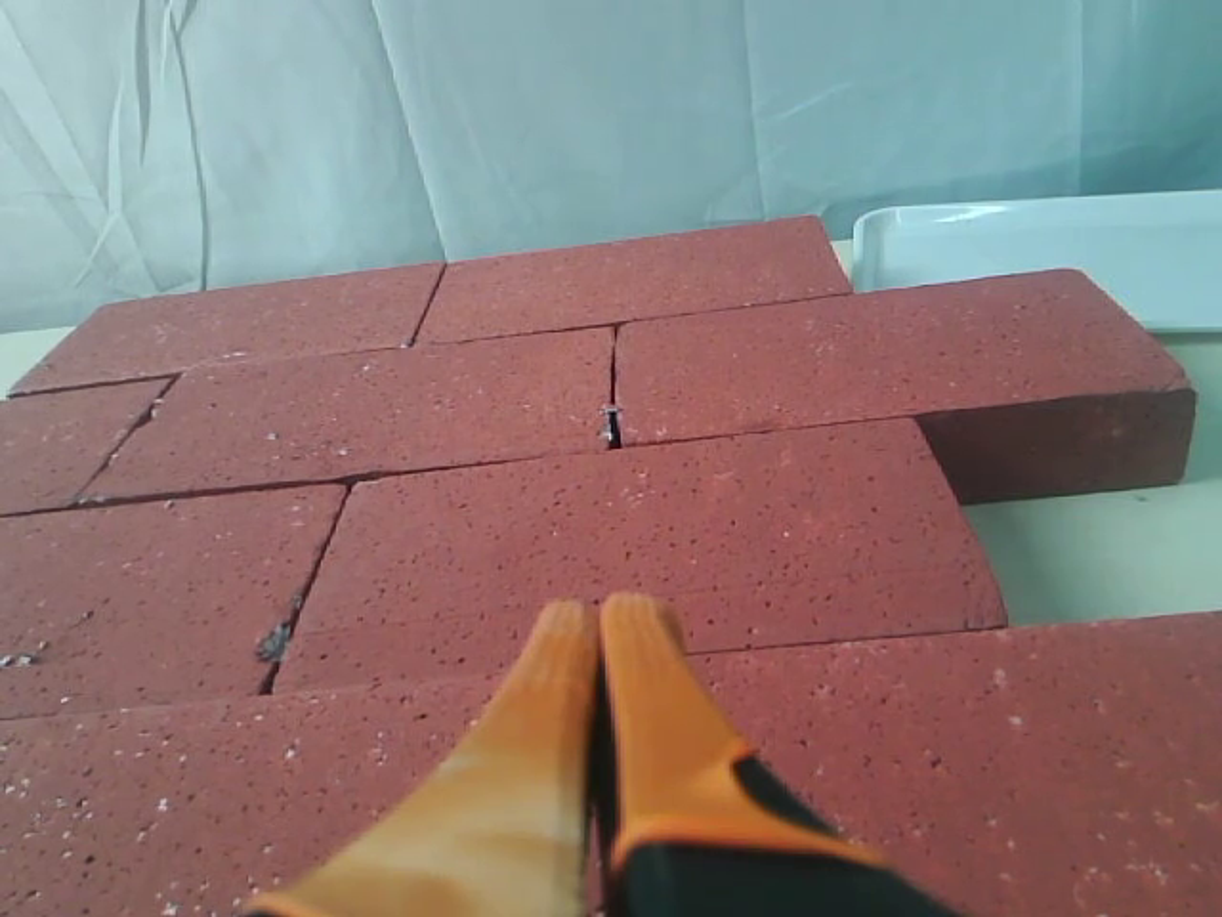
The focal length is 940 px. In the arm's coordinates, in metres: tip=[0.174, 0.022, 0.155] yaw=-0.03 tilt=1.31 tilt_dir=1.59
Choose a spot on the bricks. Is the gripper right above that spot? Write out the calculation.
Bricks: pixel (648, 526)
Spot straight below the gripper: below the picture
Offset right in the picture ≈ -0.007 m
Offset up in the picture ≈ 0.185 m
Picture right, in the arm's axes = (cos(yaw), sin(yaw)) = (cos(-0.03), sin(-0.03)) = (1.000, -0.030)
Picture up, in the arm's axes = (-sin(yaw), cos(yaw)) = (0.030, 1.000)
Move = offset right × picture right + offset up × picture up = -0.007 × (1.000, -0.030) + 0.185 × (0.030, 1.000) = (-0.001, 0.185) m
Goal = tip + move = (0.174, 0.022) + (-0.001, 0.185) = (0.173, 0.207) m
Length of the move = √((-0.001)² + 0.185²) = 0.185 m
Lined up (within 0.02 m)? 0.185 ≥ 0.02, so no
